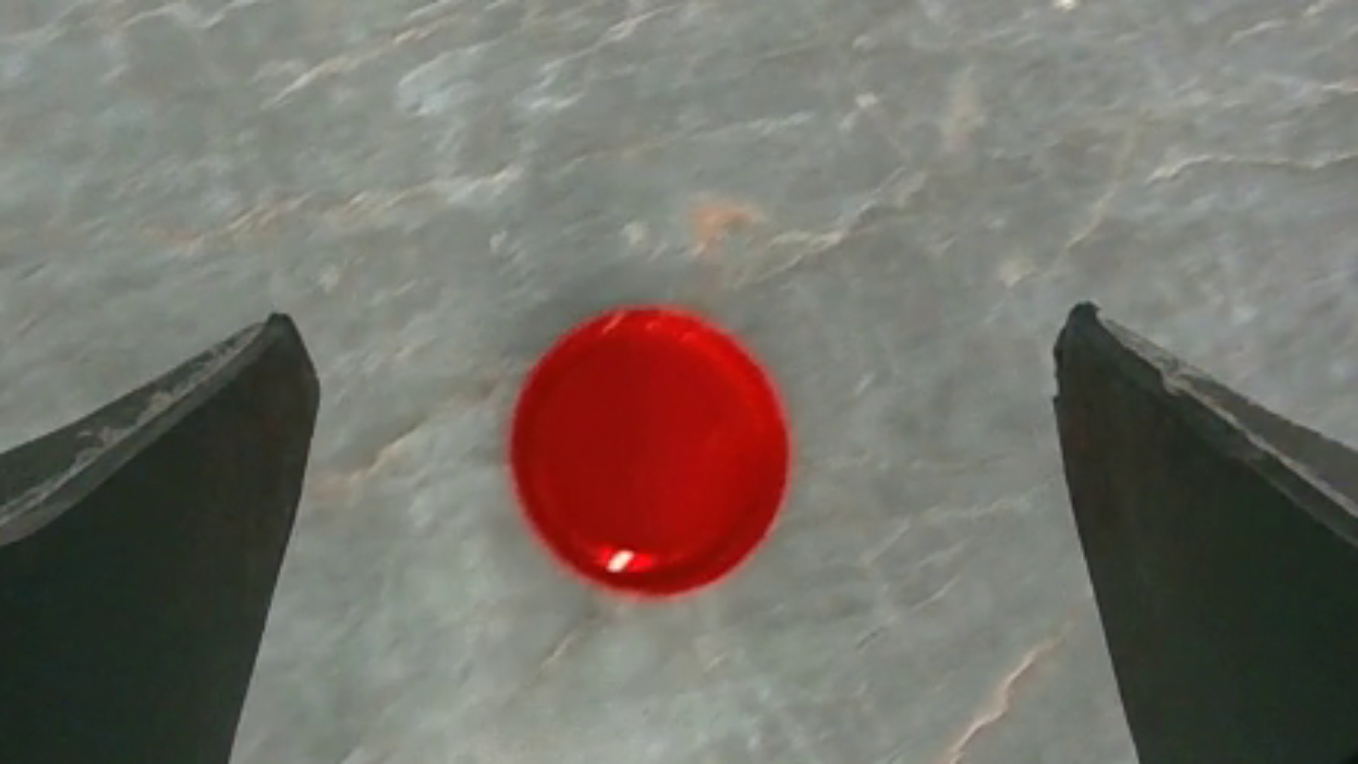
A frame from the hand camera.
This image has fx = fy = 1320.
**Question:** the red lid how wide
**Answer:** about 2.5 inches

